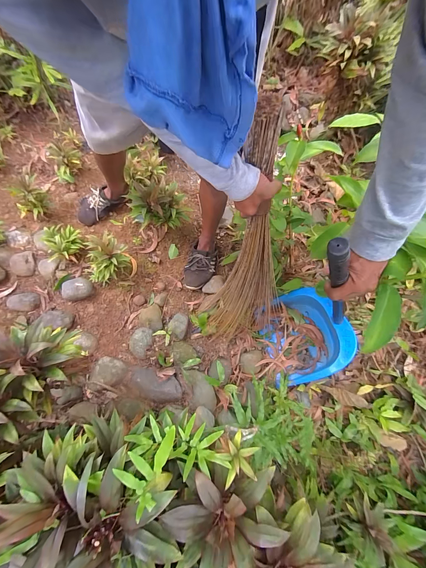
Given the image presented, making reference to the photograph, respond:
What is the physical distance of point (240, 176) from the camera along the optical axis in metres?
0.418

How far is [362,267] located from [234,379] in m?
0.596

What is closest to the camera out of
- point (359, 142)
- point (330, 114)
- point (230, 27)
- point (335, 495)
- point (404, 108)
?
point (230, 27)

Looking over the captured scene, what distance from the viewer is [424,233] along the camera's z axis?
1.485ft

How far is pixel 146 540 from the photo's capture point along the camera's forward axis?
305mm

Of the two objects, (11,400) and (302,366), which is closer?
(11,400)

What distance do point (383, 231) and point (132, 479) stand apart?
485mm

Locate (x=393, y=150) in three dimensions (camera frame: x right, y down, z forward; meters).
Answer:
(0.225, -0.167, 0.313)

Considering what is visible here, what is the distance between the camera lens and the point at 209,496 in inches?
13.20

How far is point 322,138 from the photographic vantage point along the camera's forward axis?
3.958ft

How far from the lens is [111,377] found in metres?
0.798

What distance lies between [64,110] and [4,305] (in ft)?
3.247

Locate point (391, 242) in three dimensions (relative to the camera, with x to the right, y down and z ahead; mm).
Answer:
(285, -67, 402)

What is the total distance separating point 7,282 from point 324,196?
1.362 metres

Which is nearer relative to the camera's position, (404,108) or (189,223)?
(404,108)

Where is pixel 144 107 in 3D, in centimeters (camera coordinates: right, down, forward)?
(-4.6, -11.9, 16.9)

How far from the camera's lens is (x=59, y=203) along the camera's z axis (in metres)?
1.078

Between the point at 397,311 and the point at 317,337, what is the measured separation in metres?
0.408

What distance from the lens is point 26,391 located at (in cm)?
42.7

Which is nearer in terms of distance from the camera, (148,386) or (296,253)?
(148,386)

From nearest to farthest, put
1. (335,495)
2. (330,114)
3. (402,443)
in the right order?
1. (335,495)
2. (402,443)
3. (330,114)

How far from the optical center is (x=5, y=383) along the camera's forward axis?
0.407 m

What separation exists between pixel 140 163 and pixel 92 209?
27.6 cm
